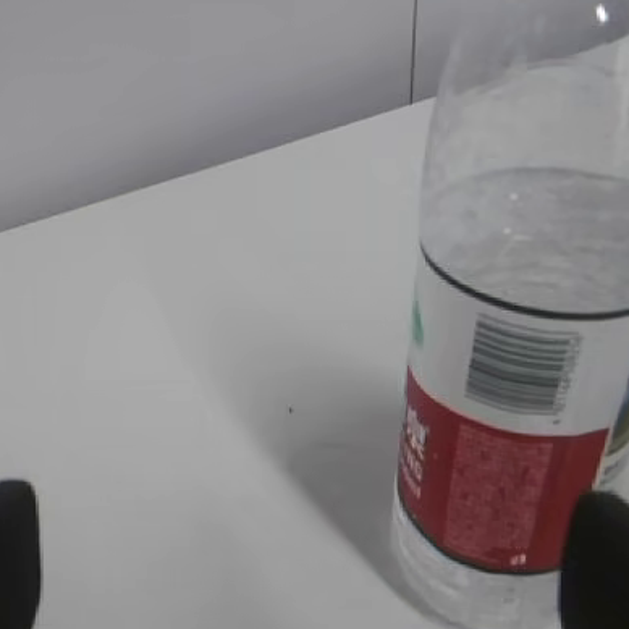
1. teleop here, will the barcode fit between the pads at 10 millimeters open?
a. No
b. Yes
a
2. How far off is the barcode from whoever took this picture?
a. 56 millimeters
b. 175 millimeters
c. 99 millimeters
b
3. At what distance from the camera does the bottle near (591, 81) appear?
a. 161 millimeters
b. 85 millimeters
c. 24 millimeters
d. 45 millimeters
a
